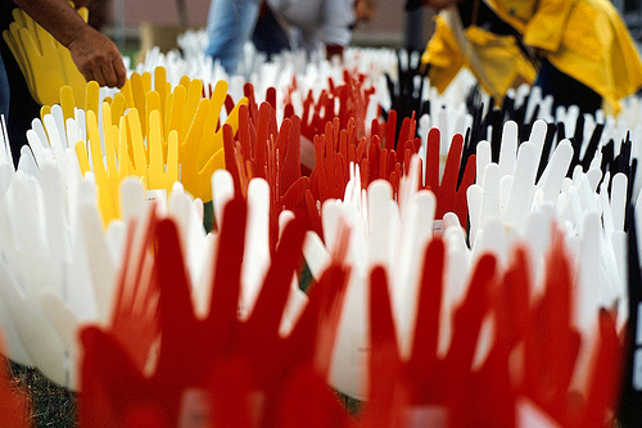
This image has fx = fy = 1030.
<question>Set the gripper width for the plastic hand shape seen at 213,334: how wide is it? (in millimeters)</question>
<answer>220mm.</answer>
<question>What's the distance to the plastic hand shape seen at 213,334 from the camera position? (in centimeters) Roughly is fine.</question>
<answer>77cm.</answer>
